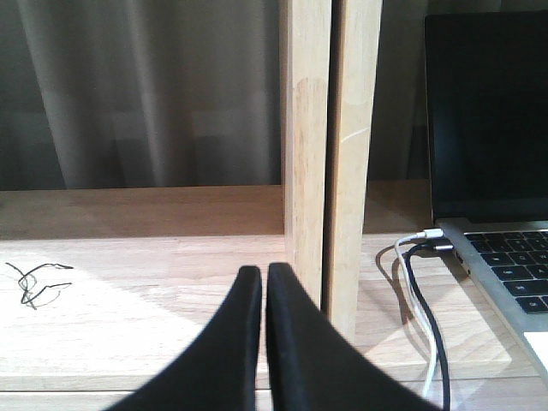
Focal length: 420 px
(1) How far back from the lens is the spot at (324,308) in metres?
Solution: Approx. 0.287 meters.
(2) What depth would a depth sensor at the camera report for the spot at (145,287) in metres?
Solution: Approx. 0.376 meters.
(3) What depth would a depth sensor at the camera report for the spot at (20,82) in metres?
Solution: Approx. 0.593 meters.
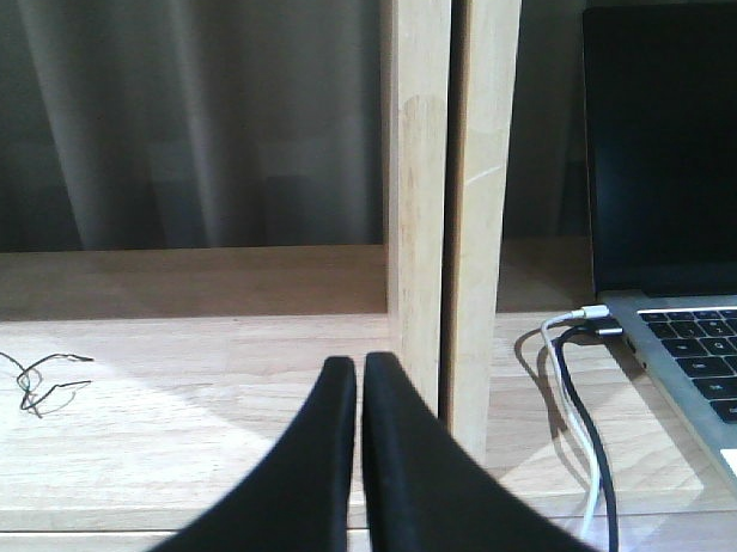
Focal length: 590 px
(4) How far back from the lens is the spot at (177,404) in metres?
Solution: Approx. 0.365 meters.
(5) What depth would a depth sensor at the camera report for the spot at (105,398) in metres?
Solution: Approx. 0.371 meters.
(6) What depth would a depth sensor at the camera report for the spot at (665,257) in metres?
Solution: Approx. 0.452 meters.
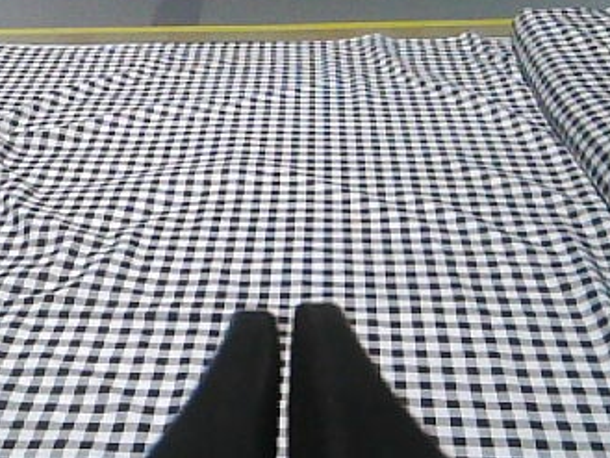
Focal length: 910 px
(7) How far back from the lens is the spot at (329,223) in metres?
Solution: Approx. 1.002 meters.
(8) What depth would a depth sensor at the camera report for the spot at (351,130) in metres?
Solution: Approx. 1.199 meters.
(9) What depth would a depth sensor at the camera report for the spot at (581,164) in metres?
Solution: Approx. 1.089 meters.
